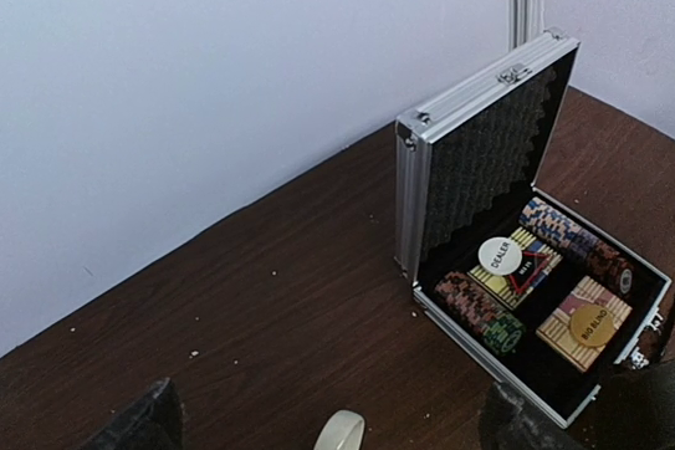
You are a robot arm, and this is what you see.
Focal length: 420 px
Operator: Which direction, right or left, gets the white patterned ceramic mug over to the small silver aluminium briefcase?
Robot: right
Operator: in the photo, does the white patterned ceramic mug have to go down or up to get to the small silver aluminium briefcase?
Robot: up
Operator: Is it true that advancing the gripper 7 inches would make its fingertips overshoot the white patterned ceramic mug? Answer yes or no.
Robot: yes
